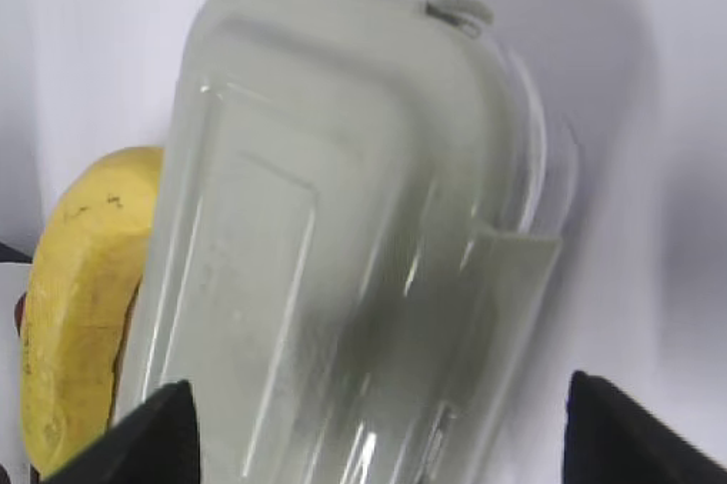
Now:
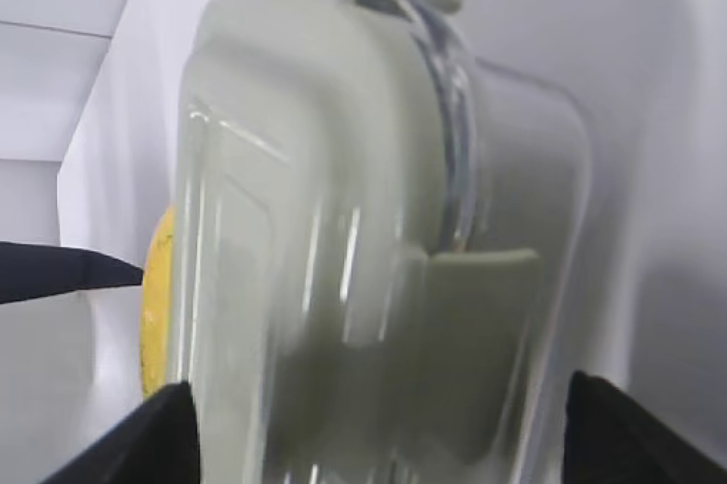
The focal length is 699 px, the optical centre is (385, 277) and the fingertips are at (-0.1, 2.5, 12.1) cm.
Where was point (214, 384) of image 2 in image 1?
[211, 348]
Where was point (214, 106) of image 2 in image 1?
[237, 84]
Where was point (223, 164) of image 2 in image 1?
[241, 142]
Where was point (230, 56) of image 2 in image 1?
[261, 40]
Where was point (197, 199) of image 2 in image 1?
[199, 172]
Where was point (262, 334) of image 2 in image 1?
[297, 299]
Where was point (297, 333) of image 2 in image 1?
[355, 297]
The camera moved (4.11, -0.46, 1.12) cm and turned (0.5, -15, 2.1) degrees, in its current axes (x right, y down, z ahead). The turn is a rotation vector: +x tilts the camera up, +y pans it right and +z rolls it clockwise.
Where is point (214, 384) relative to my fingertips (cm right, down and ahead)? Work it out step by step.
Same point in image 1: (211, 348)
Lens distortion: small
With the camera's turn undone = (211, 348) rotated by (-0.5, 15, -2.1) degrees = (400, 355)
Disparity in x = 400 - 214 = 186 px
Pixels from centre = 400 - 385 = 15 px
Depth = (focal length × move right - pixels from centre × move ahead) / disparity = (699 × 4.11 - 15 × 1.12) / 186 = (2872.89 - 16.8) / 186 = 2856.09 / 186 = 15.4 cm
Right of the camera = (x - centre x) × depth / focal length = (214 - 385) × 15.4 / 699 = -3.8 cm
Down from the camera = (y - centre y) × depth / focal length = (384 - 277) × 15.4 / 699 = 2.4 cm
Offset = (right, down, depth) - fingertips = (-3.8, 2.4, 15.4) - (-0.1, 2.5, 12.1) = (-3.7, -0.1, 3.3) cm
Between the fingers? no
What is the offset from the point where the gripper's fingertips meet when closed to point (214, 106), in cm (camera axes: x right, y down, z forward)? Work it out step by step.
Same point in image 1: (237, 84)
Lens distortion: small
With the camera's turn undone = (237, 84) rotated by (-0.5, 15, -2.1) degrees = (416, 97)
Disparity in x = 416 - 214 = 202 px
Pixels from centre = 416 - 385 = 31 px
Depth = (focal length × move right - pixels from centre × move ahead) / disparity = (699 × 4.11 - 31 × 1.12) / 202 = (2872.89 - 34.72) / 202 = 2838.17 / 202 = 14.1 cm
Right of the camera = (x - centre x) × depth / focal length = (214 - 385) × 14.1 / 699 = -3.4 cm
Down from the camera = (y - centre y) × depth / focal length = (106 - 277) × 14.1 / 699 = -3.4 cm
Offset = (right, down, depth) - fingertips = (-3.4, -3.4, 14.1) - (-0.1, 2.5, 12.1) = (-3.3, -5.9, 2.0) cm
Between the fingers? no
